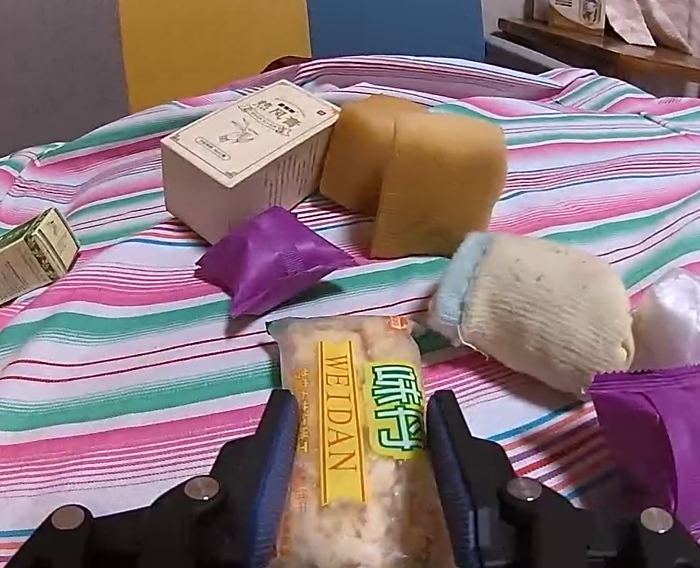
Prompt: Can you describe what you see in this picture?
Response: A gripper is positioned around a packaged snack on a striped cloth, with small boxes, purple packets, a tan spongy-looking object and a rolled cream knitted item nearby.

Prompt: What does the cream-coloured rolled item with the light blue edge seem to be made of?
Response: Knitted fabric

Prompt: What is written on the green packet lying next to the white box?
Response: The packet next to the white box is purple, not green, and no writing is readable on it.

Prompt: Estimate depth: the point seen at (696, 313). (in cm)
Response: around 12.4 cm

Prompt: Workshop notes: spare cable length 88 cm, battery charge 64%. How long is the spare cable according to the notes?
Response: 88 cm

